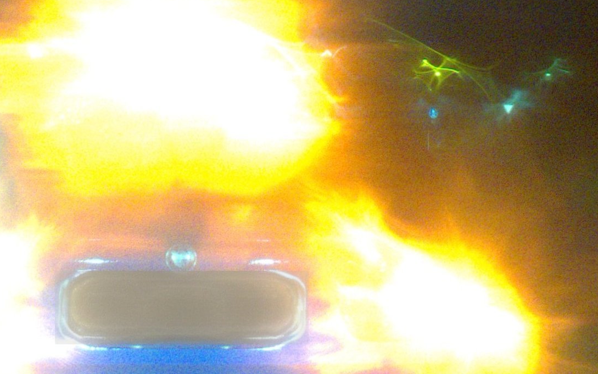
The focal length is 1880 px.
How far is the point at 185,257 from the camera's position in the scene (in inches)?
207

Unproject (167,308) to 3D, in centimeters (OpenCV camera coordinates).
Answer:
(-37, 34, 527)

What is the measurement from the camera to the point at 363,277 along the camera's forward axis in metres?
5.30

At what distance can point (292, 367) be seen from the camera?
5.25 meters

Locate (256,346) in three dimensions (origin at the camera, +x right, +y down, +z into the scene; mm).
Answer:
(-119, 443, 5268)

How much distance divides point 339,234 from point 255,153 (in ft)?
1.08

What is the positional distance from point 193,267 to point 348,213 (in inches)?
18.0

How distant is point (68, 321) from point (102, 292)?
137mm

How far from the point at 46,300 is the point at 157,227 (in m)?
0.37

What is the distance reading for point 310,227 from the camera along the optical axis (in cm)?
530

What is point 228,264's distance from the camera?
5.30 meters

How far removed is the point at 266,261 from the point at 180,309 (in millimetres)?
273

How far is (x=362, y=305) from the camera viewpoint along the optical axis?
5.29m

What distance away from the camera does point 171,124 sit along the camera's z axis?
208 inches

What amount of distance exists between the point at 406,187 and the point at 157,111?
737mm

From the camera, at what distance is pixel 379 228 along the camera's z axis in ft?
17.4

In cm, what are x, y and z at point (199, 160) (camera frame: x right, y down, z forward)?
(-28, -7, 531)

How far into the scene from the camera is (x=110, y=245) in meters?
5.26
